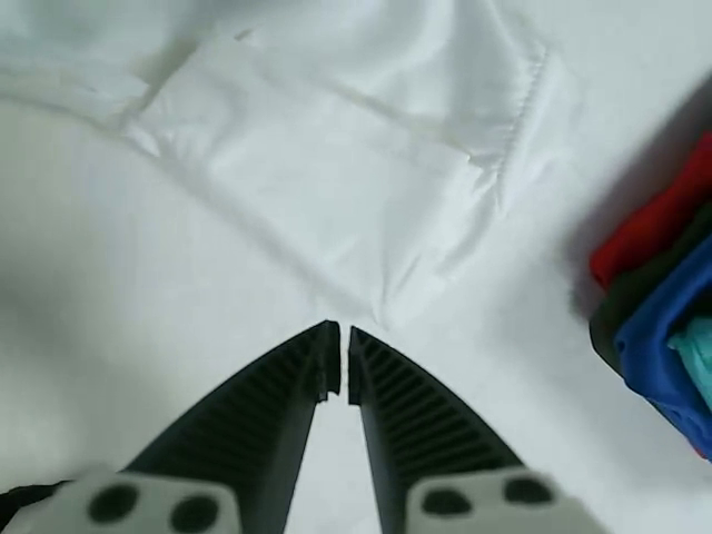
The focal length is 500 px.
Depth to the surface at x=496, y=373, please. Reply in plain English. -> Roughly 24.9 centimetres.
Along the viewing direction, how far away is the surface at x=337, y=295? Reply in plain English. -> Approximately 23.1 centimetres.
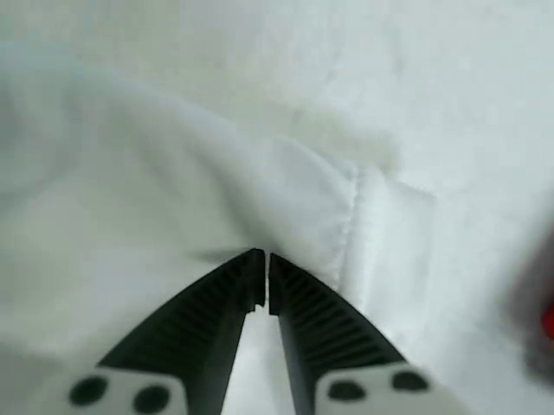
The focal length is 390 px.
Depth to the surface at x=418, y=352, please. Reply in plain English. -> Roughly 14.7 centimetres.
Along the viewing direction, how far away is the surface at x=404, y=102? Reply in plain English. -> Approximately 12.6 centimetres.
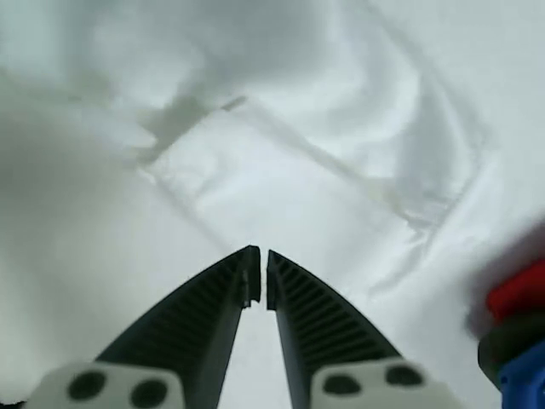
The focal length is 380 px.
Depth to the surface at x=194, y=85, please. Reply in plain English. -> Roughly 18.4 centimetres.
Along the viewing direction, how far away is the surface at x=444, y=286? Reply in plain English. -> Approximately 22.5 centimetres.
